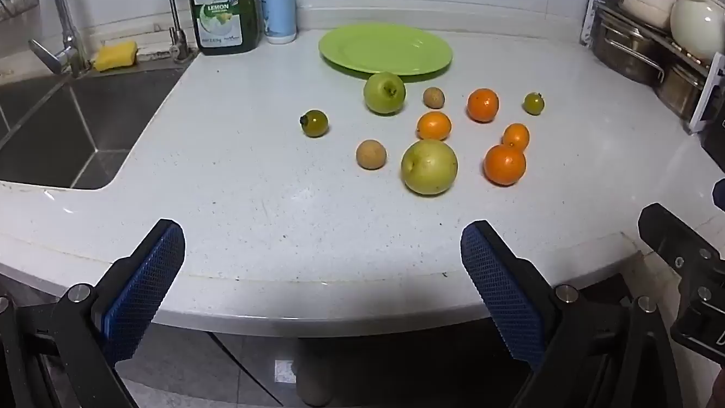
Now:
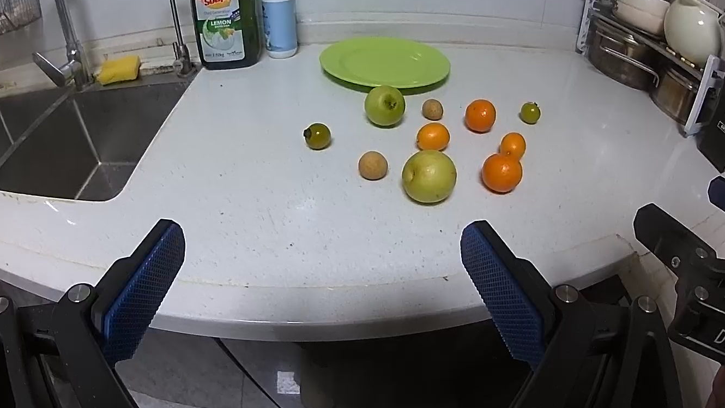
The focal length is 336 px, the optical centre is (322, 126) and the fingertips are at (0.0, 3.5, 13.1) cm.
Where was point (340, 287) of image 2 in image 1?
[335, 282]
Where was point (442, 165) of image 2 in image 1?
[443, 156]
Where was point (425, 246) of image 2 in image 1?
[424, 240]
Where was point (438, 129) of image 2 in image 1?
[439, 117]
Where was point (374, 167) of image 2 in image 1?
[373, 157]
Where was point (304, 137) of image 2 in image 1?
[301, 124]
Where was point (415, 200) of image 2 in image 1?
[414, 191]
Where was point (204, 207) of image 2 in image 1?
[197, 197]
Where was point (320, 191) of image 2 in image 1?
[316, 181]
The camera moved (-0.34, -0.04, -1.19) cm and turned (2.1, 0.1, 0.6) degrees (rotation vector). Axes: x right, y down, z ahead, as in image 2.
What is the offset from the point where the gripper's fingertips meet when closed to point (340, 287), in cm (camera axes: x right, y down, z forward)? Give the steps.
Match in image 1: (335, 282)
Lens distortion: too large to triangulate
Depth: about 23.2 cm
Right of the camera: about 1.4 cm
Down from the camera: about 12.1 cm
Offset = (right, down, depth) - fingertips = (1.4, 12.1, 23.2) - (0.0, 3.5, 13.1) = (1.4, 8.6, 10.1) cm
If I closed now, would that point be between the fingertips? no
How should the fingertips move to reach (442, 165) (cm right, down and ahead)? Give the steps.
Match in image 1: (443, 156)
Lens distortion: small
Corrected for the turn = (443, 156) rotated by (-2.1, -0.1, -0.6) degrees = (443, 167)
Parallax in y = 167 - 165 = 2 px, too small to triangulate
Depth: about 28.4 cm
Right of the camera: about 10.7 cm
Down from the camera: about 3.4 cm
Offset = (right, down, depth) - fingertips = (10.7, 3.4, 28.4) - (0.0, 3.5, 13.1) = (10.7, -0.1, 15.3) cm
If I closed now, would that point be between the fingertips? no
